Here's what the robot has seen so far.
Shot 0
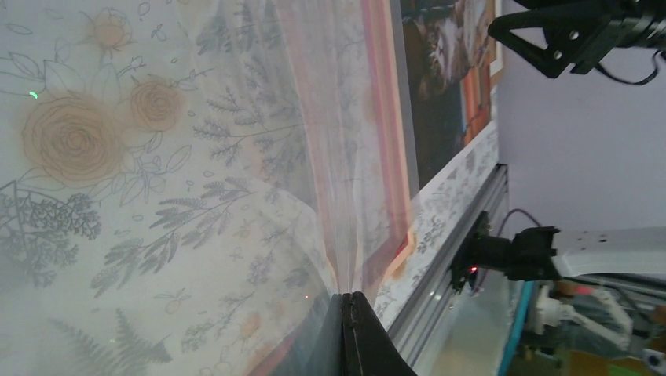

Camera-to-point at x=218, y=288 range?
22.4 cm
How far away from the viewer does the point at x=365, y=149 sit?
34.8 cm
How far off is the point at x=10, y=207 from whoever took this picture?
14.1 cm
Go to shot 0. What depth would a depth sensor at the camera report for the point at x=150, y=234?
18.6 cm
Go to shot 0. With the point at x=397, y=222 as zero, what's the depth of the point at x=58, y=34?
-26.3 cm
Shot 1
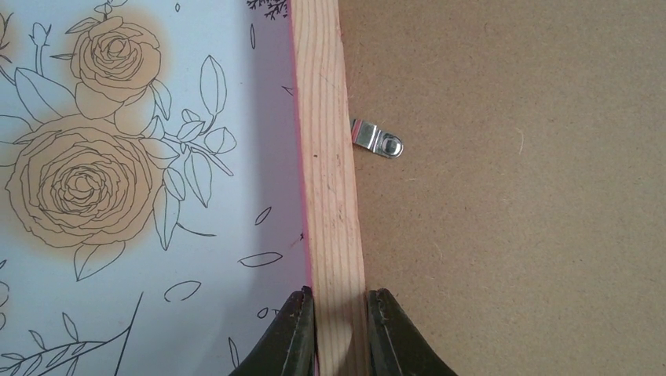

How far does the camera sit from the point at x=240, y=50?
11.4 cm
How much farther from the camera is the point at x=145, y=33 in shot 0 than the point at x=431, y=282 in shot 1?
7.1 cm
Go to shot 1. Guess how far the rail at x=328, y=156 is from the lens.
9.5 cm
